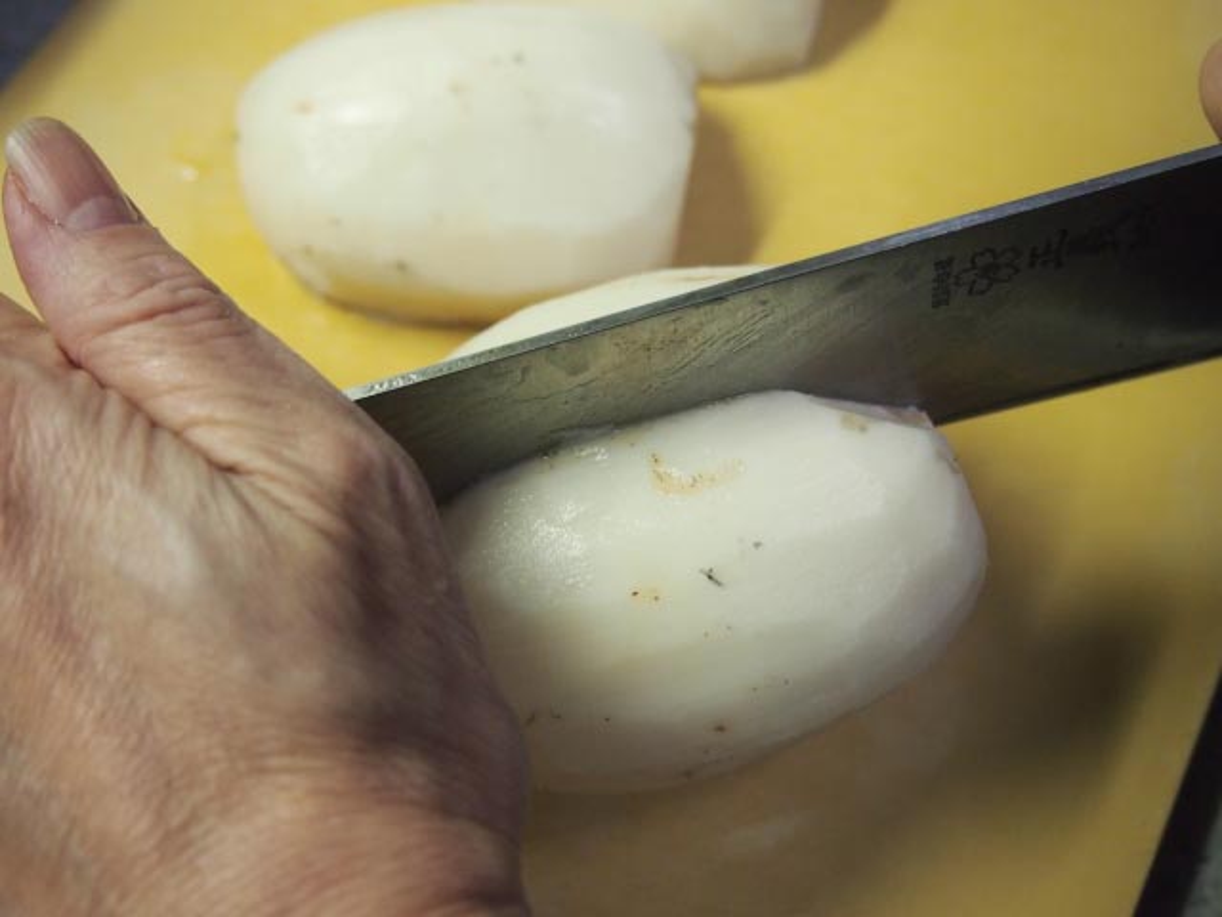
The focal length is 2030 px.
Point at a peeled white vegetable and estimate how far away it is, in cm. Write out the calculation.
Position in the image: (715, 583)
Endpoints: (485, 644), (974, 511)
Size in pixels = √((974 - 485)² + (644 - 511)²) = 507 px
Physical size ≈ 7.3 cm
Distance = focal length · physical size / size in pixels = 2030 · 7.3 / 507 = 29.2 cm
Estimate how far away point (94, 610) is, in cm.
23.4
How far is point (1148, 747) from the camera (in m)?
0.315
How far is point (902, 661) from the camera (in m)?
0.300
